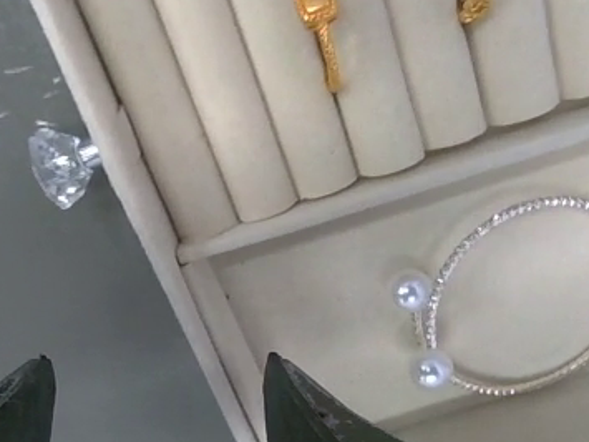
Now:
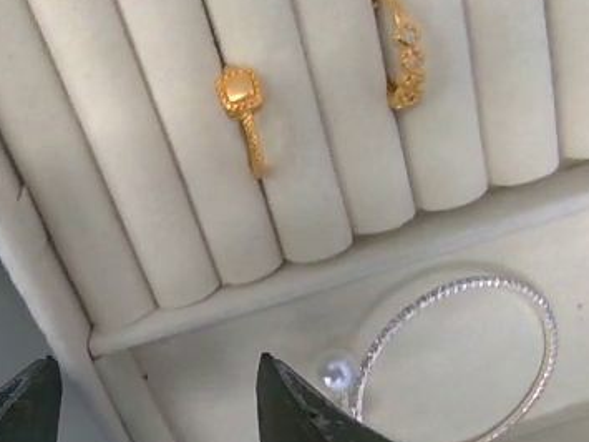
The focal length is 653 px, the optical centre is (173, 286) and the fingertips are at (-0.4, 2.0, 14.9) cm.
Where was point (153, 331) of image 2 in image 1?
[236, 240]
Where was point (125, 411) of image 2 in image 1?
[211, 323]
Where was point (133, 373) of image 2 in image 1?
[217, 291]
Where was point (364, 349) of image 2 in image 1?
[437, 268]
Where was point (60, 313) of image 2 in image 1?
[152, 218]
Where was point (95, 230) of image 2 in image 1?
[183, 144]
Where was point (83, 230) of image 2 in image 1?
[174, 146]
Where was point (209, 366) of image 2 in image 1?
[288, 287]
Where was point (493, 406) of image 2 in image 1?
[572, 335]
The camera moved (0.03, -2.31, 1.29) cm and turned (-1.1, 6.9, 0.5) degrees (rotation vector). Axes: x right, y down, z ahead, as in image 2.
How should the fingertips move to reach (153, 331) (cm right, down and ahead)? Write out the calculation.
Match in image 1: (236, 240)
Lens distortion: small
With the camera's turn undone = (236, 240) rotated by (1.1, -6.9, -0.5) degrees = (157, 227)
Parallax in y = 227 − 331 = -104 px
Pixels from centre = 227 − 286 = -59 px
Depth = (focal length × move down − pixels from centre × move ahead) / parallax = (653 × (-2.31) − (-59) × 1.29) / (-104) = (-1508.43 − (-76.11)) / (-104) = -1432.32 / (-104) = 13.8 cm
Right of the camera = (x − centre x) × depth / focal length = (153 − 173) × 13.8 / 653 = -0.4 cm
Down from the camera = (y − centre y) × depth / focal length = (331 − 286) × 13.8 / 653 = 1.0 cm
From the fingertips = (right, down, depth) − fingertips = (-0.4, 1.0, 13.8) − (-0.4, 2.0, 14.9) = (0.0, -1.0, -1.1) cm
Would the fingertips close on that exact spot? maybe
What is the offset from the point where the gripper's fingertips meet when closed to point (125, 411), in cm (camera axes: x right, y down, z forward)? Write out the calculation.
Match in image 1: (211, 323)
Lens distortion: small
With the camera's turn undone = (211, 323) rotated by (1.1, -6.9, -0.5) degrees = (133, 310)
Parallax in y = 310 − 411 = -101 px
Pixels from centre = 310 − 286 = 24 px
Depth = (focal length × move down − pixels from centre × move ahead) / parallax = (653 × (-2.31) − 24 × 1.29) / (-101) = (-1508.43 − 30.96) / (-101) = -1539.39 / (-101) = 15.2 cm
Right of the camera = (x − centre x) × depth / focal length = (125 − 173) × 15.2 / 653 = -1.1 cm
Down from the camera = (y − centre y) × depth / focal length = (411 − 286) × 15.2 / 653 = 2.9 cm
From the fingertips = (right, down, depth) − fingertips = (-1.1, 2.9, 15.2) − (-0.4, 2.0, 14.9) = (-0.7, 0.9, 0.3) cm
Would the fingertips close on that exact spot? yes
